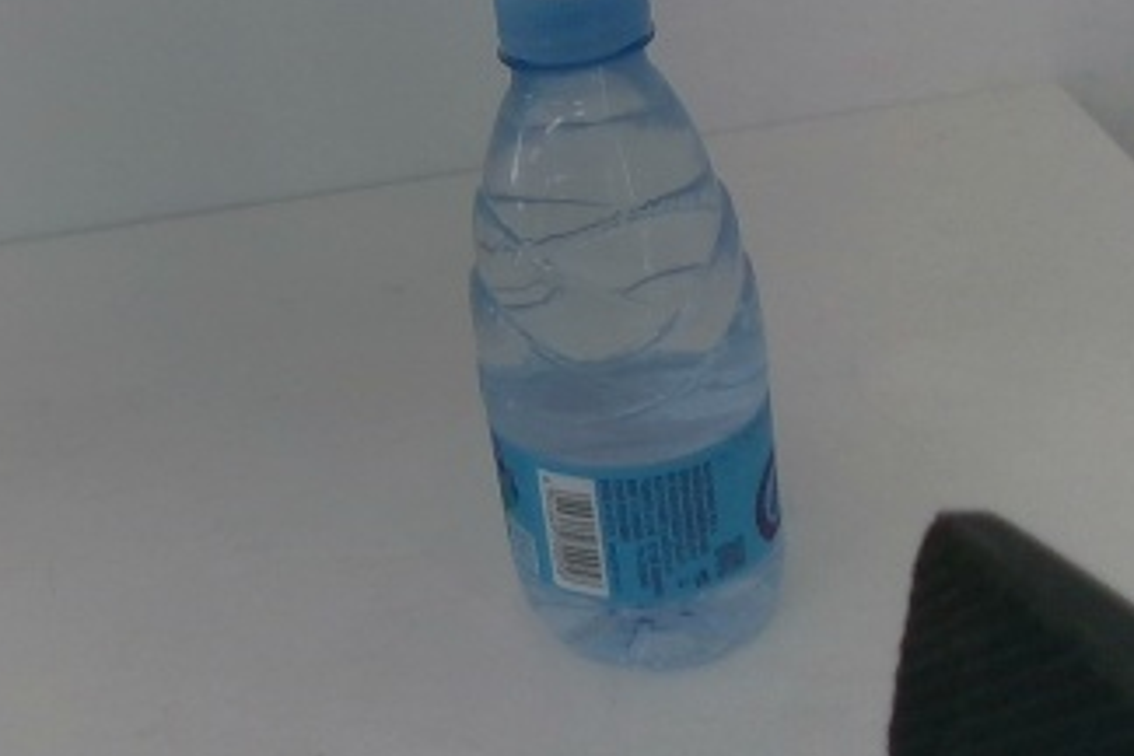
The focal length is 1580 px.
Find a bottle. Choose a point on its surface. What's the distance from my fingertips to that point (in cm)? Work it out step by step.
Where the fingertips would meet: at (424, 629), depth ≈ 11.9 cm
Bottle: at (624, 323), depth ≈ 33.3 cm
Forward = object depth − fingertip depth = 33.3 − 11.9 = 21.4 cm
Right of the fingertips ≈ 5.4 cm
Down from the fingertips ≈ -0.7 cm
Total distance = √(forward² + right² + down²) = √(21.4² + 5.4² + (-0.7)²) = 22.1 cm
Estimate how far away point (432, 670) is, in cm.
38.8
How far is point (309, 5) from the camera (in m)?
0.625
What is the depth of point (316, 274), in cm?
58.3
